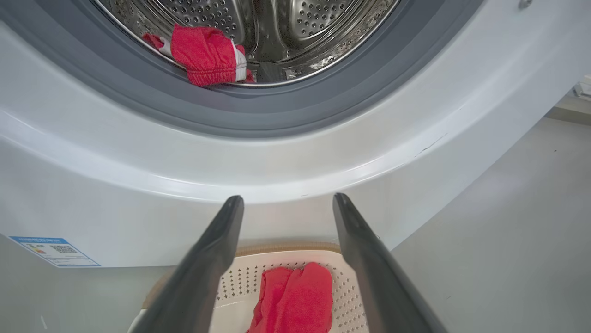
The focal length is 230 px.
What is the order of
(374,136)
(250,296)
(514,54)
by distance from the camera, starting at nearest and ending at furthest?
(514,54) < (374,136) < (250,296)

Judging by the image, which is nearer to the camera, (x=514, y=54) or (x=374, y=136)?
(x=514, y=54)

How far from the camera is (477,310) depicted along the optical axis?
0.49m

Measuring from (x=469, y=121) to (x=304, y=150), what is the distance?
176 mm

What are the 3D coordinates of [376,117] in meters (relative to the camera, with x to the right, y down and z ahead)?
(0.086, -0.064, 0.239)

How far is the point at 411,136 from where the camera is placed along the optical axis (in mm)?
252

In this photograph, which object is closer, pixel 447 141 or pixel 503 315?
pixel 447 141

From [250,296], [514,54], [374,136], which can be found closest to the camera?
[514,54]

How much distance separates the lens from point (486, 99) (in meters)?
0.21

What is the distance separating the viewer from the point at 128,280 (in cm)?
36.9

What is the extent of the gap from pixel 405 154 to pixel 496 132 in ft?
0.30

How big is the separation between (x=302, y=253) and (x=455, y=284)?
0.42m

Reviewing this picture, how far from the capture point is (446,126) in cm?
23.5

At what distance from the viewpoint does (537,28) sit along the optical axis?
162 mm

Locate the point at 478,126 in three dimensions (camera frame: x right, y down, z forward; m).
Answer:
(0.190, -0.052, 0.229)

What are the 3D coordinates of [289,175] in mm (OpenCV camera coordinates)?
(-9, -2, 292)

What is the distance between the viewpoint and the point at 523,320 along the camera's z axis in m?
0.49

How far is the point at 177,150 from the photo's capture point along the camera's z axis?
10.22 inches

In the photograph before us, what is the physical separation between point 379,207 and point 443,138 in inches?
5.01

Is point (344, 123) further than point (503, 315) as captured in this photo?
No

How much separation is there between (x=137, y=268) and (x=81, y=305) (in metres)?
0.09

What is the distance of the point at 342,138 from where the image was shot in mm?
262

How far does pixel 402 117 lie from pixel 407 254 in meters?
0.42
